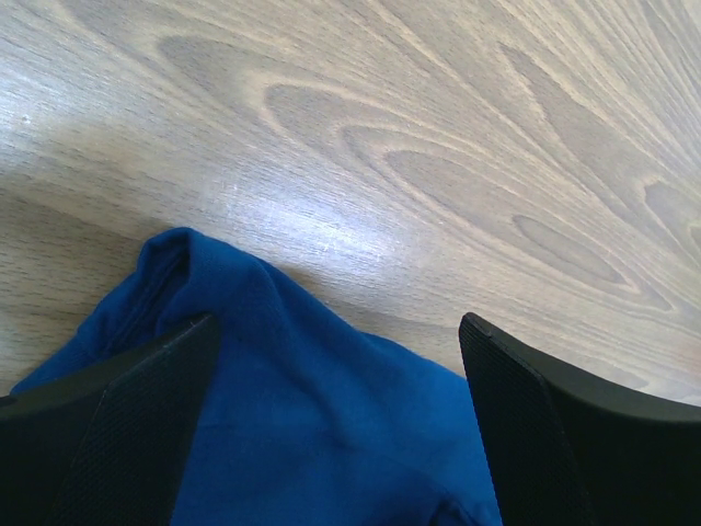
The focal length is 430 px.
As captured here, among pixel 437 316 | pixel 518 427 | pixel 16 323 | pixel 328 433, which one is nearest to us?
pixel 518 427

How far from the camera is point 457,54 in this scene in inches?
7.67

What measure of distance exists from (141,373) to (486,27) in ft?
0.675

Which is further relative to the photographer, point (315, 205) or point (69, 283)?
point (315, 205)

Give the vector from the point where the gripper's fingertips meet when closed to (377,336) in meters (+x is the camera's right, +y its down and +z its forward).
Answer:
(0.017, 0.013, 0.047)

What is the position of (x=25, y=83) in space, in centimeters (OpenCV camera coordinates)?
(-8.8, -4.9, 11.4)

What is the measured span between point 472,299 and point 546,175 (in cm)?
8.7

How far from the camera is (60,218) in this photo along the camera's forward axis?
0.124m

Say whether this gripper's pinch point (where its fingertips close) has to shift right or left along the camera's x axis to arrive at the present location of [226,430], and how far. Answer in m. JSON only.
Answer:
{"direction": "left", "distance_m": 0.044}

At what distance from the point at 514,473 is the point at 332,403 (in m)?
0.102

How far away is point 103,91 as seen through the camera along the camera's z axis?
12.4 centimetres

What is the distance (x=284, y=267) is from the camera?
0.544 ft

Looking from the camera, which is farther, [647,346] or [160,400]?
[647,346]

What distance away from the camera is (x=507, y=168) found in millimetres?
228

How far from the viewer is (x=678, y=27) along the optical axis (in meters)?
0.303

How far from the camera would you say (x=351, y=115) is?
170mm

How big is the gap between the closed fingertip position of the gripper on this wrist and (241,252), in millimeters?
41

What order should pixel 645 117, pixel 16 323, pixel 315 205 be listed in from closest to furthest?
1. pixel 16 323
2. pixel 315 205
3. pixel 645 117

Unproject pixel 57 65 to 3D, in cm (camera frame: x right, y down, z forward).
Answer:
(-8.2, -5.6, 11.7)

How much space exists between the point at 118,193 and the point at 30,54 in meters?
0.041

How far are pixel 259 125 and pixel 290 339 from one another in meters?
0.082

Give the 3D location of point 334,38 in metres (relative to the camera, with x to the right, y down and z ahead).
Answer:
(-0.007, -0.086, 0.160)

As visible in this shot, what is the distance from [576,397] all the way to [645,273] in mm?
335

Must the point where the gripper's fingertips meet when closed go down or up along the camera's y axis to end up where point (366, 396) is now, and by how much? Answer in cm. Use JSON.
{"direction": "down", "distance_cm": 4.1}

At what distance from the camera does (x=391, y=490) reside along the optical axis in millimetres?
224

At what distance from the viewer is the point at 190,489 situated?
162 mm

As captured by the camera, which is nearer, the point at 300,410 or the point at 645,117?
the point at 300,410
